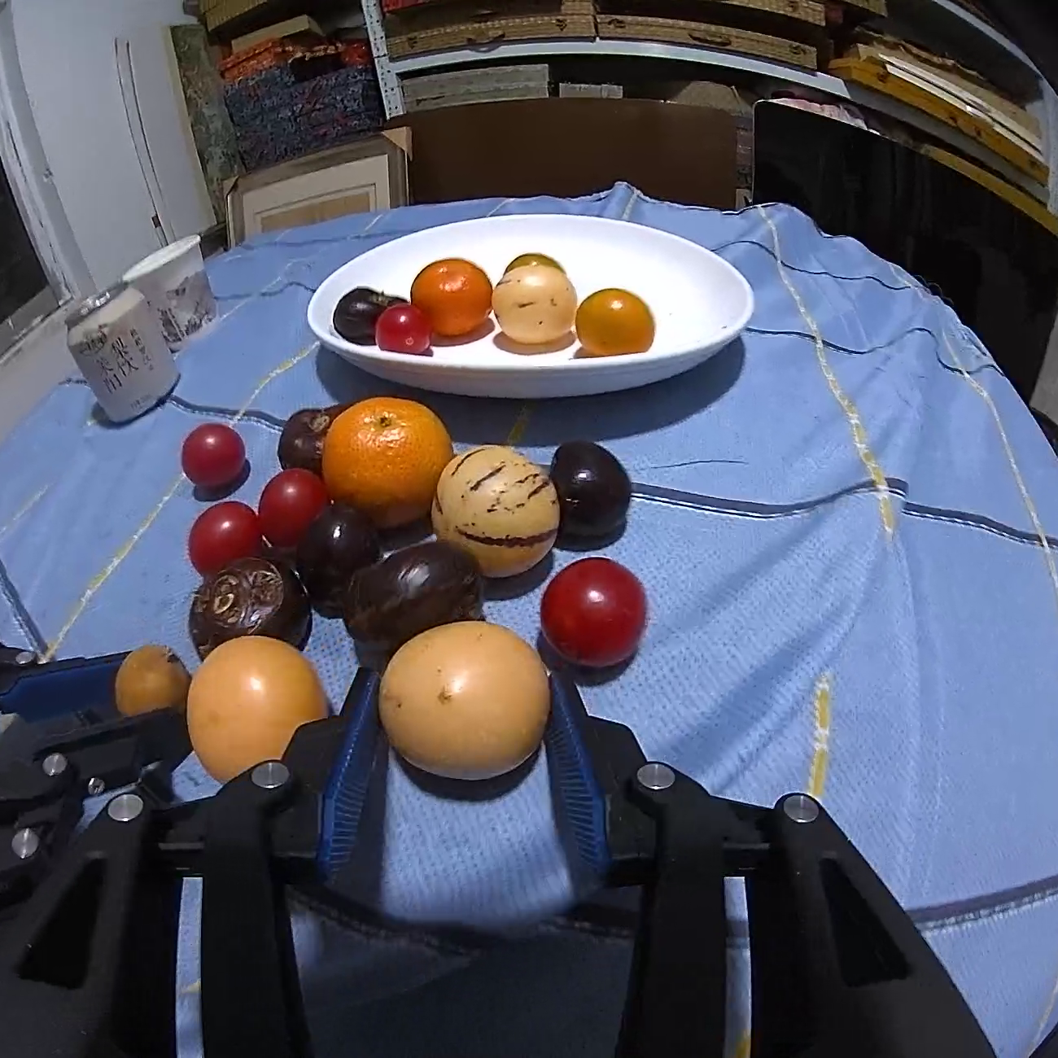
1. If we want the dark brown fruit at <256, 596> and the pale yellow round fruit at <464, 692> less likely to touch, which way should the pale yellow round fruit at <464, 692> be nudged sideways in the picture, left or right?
right
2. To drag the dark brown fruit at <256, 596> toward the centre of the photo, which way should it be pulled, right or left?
right
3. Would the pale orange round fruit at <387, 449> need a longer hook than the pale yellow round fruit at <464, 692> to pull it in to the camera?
yes
